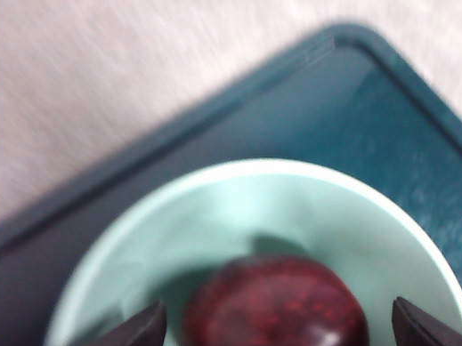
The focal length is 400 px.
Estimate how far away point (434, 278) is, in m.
0.134
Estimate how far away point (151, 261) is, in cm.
14.5
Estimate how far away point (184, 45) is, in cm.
20.3
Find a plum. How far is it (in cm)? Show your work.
Pixel: (277, 342)
Edge pixels: (183, 341), (368, 341)
Size in pixels = 368 - 183 = 185 px
True size ≈ 5.7 cm
Depth = focal length · true size / size in pixels = 400 · 5.7 / 185 = 12.3 cm
